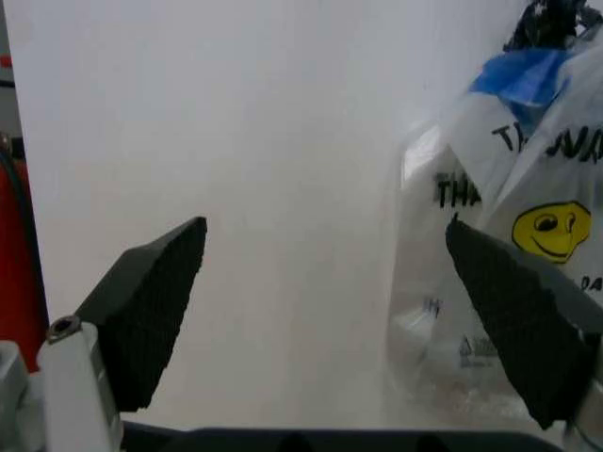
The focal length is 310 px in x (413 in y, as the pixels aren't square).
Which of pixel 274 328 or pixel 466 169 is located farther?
pixel 274 328

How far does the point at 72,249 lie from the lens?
0.54 metres

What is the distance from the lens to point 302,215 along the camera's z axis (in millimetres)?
488

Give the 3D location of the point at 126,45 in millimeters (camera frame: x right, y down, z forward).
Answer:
(-267, -210, 465)

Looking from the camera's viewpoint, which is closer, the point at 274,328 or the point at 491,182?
the point at 491,182

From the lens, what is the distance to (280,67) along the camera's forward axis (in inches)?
17.74

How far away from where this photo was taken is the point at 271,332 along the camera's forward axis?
533 mm

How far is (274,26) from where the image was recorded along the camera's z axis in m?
0.44

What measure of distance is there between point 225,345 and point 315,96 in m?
0.35

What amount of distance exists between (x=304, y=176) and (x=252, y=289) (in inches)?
6.70

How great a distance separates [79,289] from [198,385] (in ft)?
0.84

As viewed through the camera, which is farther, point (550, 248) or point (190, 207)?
point (190, 207)

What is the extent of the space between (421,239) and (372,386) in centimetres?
22.1

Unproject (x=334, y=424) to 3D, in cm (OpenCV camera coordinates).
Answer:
(6.2, 26.7, 55.0)

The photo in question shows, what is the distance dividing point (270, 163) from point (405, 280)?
9.65 inches

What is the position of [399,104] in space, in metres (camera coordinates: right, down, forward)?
(0.146, -0.134, 0.444)

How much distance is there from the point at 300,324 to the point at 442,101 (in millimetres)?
343

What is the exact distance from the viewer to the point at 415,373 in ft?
1.54

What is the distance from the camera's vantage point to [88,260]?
54.2 cm

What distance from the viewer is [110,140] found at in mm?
496

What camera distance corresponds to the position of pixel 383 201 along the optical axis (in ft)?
1.55
